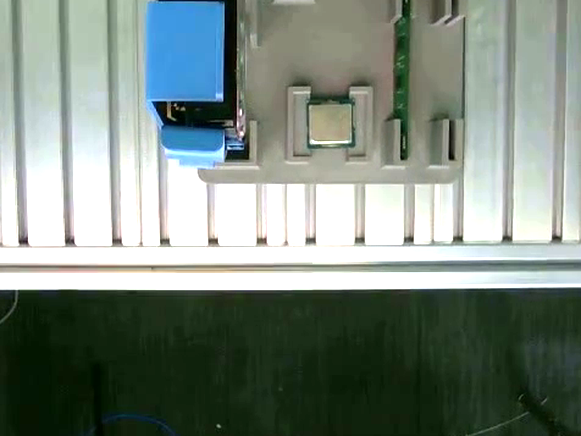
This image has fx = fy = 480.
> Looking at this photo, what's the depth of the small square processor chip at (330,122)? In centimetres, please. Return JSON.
{"answer_cm": 36.6}
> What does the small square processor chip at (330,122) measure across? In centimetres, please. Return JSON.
{"answer_cm": 3.2}
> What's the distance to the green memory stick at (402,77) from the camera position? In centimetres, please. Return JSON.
{"answer_cm": 35.9}
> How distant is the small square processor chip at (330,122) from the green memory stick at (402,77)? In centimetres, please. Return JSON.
{"answer_cm": 6.2}
